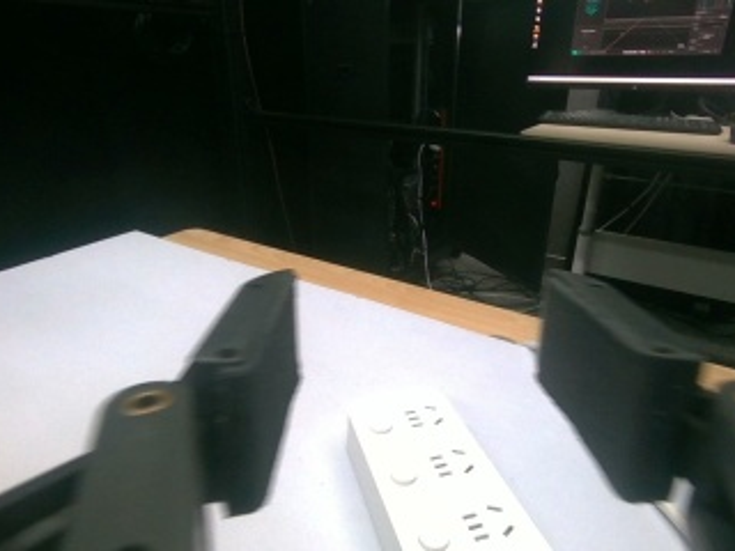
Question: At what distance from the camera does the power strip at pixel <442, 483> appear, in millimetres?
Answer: 272

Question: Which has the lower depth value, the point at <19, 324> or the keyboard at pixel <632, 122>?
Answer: point at <19, 324>

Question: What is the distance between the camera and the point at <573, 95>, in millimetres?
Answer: 1631

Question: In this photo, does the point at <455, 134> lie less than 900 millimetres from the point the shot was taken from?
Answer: no

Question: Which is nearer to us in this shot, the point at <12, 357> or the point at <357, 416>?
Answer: point at <357, 416>

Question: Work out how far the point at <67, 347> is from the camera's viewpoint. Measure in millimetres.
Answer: 448

